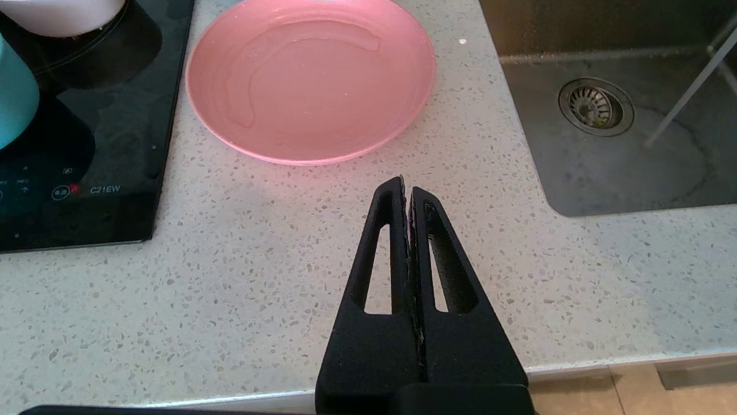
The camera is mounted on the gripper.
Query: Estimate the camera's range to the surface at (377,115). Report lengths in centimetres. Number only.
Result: 33
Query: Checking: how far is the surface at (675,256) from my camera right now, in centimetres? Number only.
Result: 28
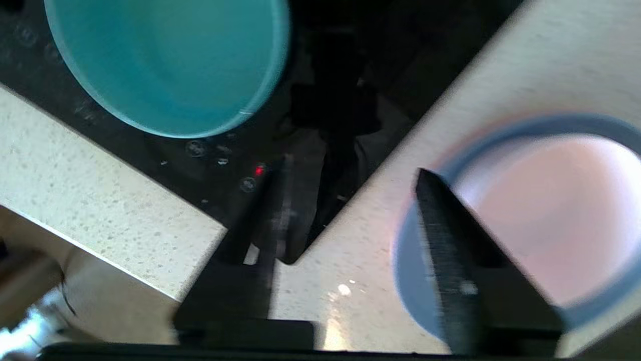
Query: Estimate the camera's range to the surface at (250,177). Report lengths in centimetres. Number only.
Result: 25
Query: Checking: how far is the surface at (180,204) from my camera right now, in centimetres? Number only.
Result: 26
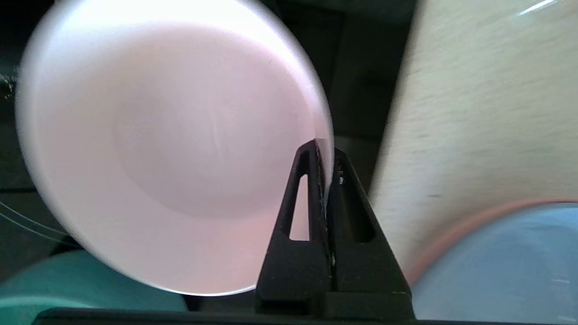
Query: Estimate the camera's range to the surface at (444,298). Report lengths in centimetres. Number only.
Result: 21
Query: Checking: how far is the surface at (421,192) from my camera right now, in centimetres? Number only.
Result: 19
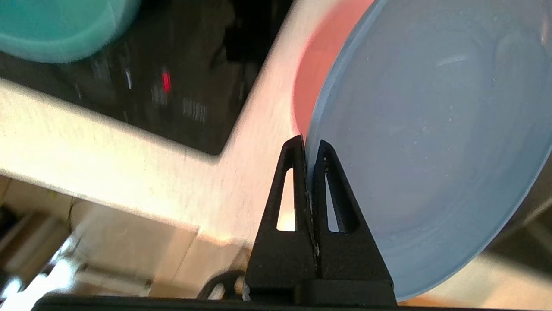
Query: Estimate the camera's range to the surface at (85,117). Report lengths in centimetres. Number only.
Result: 24
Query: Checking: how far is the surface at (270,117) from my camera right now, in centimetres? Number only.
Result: 26
